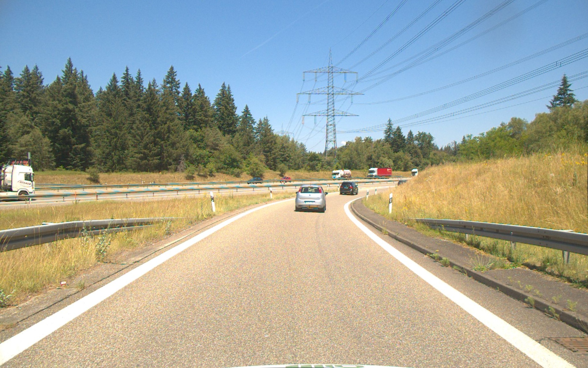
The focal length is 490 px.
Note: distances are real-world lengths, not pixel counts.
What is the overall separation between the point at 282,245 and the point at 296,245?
411 mm

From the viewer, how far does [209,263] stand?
376 inches

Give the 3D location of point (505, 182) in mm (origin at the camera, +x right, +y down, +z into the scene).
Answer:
(8075, 64, 19312)

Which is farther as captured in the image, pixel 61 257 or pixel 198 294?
pixel 61 257

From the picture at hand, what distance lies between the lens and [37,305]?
6.04 meters

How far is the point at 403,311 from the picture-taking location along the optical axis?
6.22m

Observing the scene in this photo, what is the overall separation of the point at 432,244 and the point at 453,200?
9958 mm

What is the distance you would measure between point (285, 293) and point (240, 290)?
67cm

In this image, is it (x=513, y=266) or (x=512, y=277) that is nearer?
(x=512, y=277)

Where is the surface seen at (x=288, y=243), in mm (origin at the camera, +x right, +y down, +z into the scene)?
(-271, 1561, 13083)

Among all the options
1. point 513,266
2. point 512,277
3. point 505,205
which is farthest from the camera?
point 505,205

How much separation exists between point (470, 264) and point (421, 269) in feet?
3.09

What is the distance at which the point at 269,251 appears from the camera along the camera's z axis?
37.8 feet

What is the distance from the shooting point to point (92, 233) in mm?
9287

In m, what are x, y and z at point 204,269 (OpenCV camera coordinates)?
(-1.69, 1.51, 8.88)

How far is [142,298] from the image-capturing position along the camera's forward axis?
6.60 metres

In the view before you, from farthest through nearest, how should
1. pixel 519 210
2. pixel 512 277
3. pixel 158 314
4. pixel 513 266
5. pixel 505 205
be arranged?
pixel 505 205
pixel 519 210
pixel 513 266
pixel 512 277
pixel 158 314

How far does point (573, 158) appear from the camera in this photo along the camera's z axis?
17.9 m

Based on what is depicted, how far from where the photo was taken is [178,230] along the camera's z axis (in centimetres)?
1593

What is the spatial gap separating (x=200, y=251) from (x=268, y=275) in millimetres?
3291

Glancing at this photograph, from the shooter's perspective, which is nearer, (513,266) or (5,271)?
(5,271)

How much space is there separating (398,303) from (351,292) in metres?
0.86

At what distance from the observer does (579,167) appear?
51.3 feet
